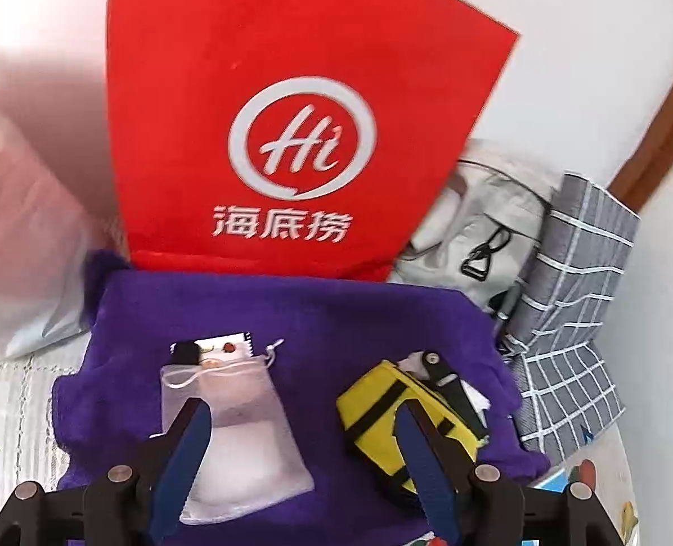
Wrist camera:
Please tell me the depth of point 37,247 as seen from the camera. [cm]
15.6 centimetres
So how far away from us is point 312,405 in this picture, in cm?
25.1 centimetres
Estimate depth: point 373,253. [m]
0.288 metres
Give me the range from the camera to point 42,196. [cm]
15.6 centimetres
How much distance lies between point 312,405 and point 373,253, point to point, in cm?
13.2 centimetres
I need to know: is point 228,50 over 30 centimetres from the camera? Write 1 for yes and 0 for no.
0
